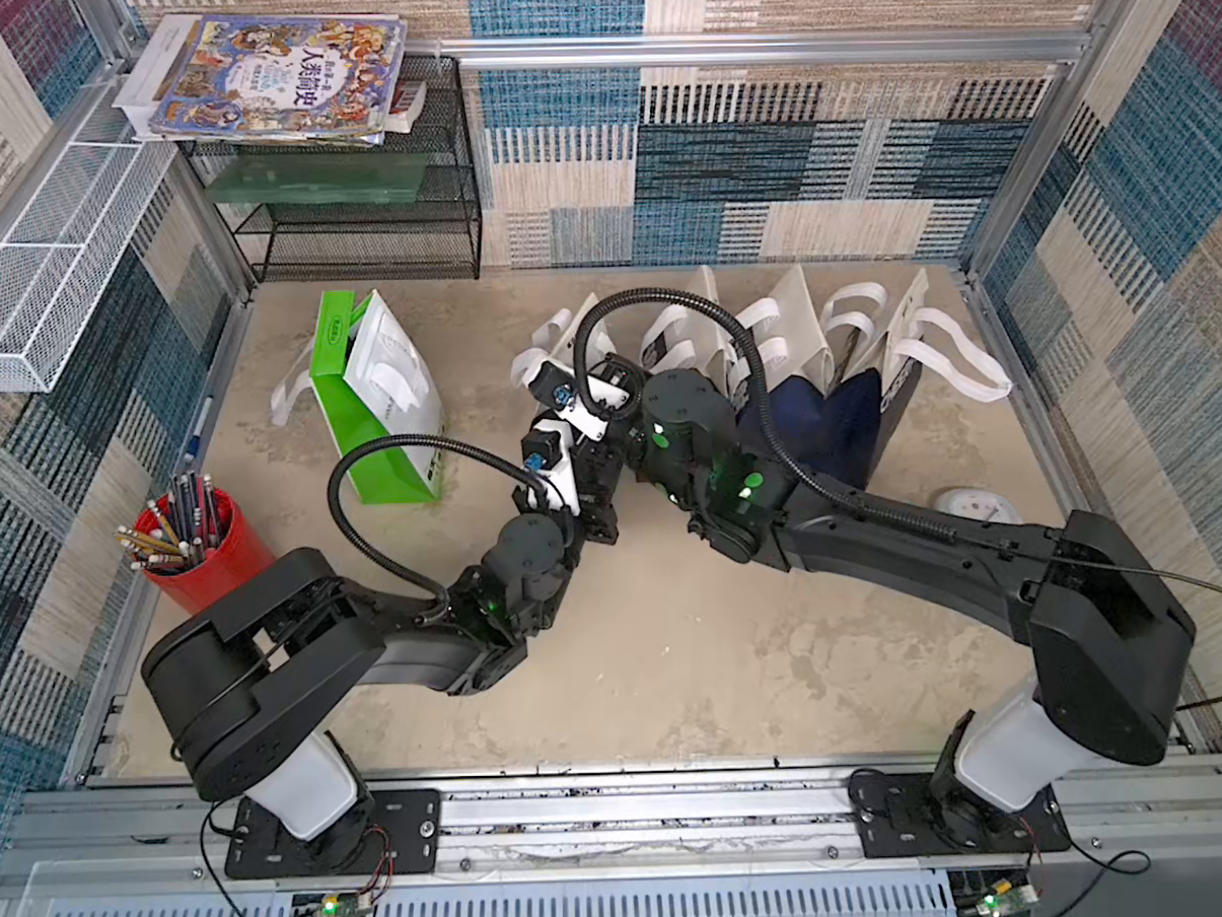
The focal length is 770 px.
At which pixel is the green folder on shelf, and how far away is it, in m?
(287, 178), 1.000 m
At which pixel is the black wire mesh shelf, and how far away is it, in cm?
(409, 203), 96.3 cm
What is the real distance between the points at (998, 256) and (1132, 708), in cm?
93.0
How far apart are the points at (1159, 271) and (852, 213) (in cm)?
41.8
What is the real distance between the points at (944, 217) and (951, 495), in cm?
47.9
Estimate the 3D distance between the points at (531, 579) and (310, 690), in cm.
22.5
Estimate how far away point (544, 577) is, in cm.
64.6
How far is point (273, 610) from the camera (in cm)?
48.7
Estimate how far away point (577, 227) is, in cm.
121.6
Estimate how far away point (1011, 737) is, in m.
0.567
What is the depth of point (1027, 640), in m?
0.450
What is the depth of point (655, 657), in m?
0.850
